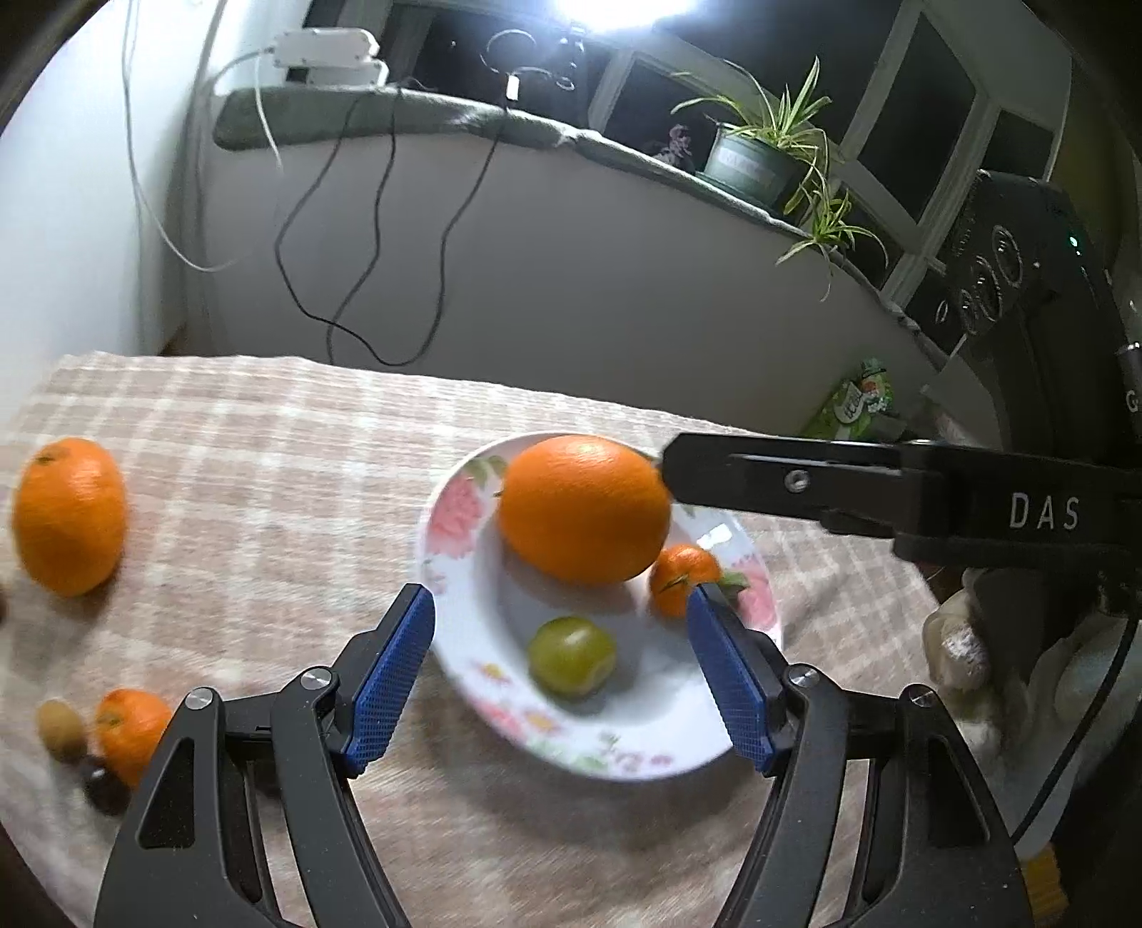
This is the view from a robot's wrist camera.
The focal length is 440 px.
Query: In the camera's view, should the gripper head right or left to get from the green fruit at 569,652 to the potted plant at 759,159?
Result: right
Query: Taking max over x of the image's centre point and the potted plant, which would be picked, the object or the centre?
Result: the object
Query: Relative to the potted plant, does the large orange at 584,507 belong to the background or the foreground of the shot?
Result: the foreground
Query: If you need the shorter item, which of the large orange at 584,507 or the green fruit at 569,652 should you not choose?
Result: the large orange
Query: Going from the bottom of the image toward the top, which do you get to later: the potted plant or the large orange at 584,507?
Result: the potted plant
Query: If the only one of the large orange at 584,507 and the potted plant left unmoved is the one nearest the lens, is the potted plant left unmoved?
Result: no
